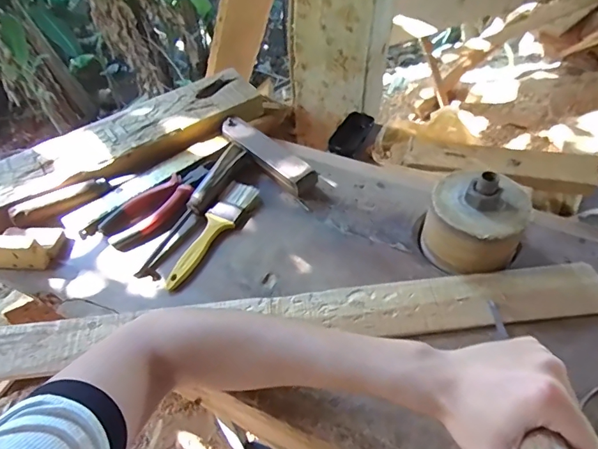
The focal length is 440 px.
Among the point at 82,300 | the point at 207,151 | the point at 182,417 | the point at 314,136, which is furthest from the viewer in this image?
the point at 182,417

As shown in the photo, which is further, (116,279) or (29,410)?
(116,279)

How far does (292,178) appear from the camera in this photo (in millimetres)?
598

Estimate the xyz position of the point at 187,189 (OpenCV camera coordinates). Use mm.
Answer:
(-159, -50, 611)

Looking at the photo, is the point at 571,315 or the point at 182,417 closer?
the point at 571,315

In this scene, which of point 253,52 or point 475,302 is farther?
point 253,52

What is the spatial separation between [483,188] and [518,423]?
249 millimetres

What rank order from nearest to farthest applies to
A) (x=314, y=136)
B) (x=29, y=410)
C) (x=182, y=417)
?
(x=29, y=410) → (x=314, y=136) → (x=182, y=417)

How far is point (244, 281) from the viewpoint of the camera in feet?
1.717

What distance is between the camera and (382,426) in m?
0.416

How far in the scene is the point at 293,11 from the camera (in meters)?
0.785

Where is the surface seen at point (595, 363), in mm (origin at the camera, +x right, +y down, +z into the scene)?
(281, 132, 439)

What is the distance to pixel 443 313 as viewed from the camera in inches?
18.83

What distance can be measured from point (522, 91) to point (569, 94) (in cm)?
25.1

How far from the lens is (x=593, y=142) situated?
1466 millimetres

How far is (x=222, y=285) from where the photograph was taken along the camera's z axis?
20.41 inches

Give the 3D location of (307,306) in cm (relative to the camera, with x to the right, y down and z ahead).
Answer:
(0.8, 9.1, 49.2)

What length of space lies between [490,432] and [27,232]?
0.572m

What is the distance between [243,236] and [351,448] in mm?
278

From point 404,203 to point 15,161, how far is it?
59.0 centimetres

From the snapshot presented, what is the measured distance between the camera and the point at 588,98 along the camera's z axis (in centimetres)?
182.3

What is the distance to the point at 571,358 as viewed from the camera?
444 millimetres

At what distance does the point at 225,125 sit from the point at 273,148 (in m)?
0.100
